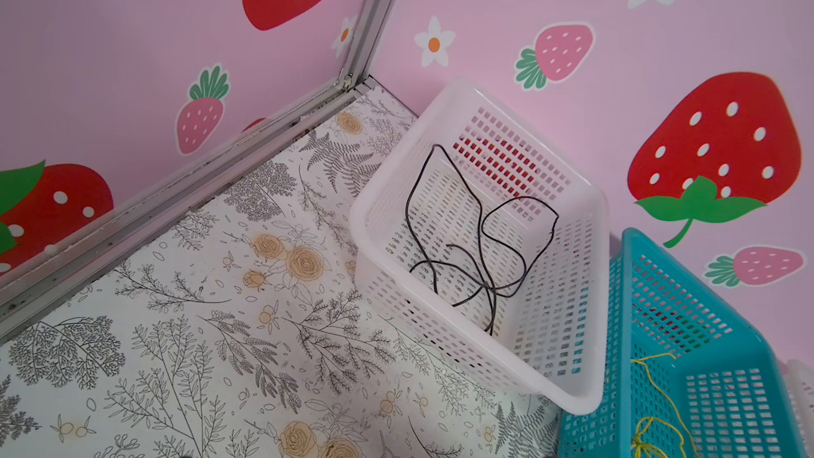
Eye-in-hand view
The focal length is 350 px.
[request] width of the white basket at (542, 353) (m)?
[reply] 0.263 metres or so.
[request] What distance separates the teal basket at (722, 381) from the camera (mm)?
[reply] I'd estimate 482 millimetres.
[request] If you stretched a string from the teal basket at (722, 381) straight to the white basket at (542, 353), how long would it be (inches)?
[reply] Around 13.2 inches.
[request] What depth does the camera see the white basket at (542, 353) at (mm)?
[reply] Roughly 366 millimetres from the viewpoint.
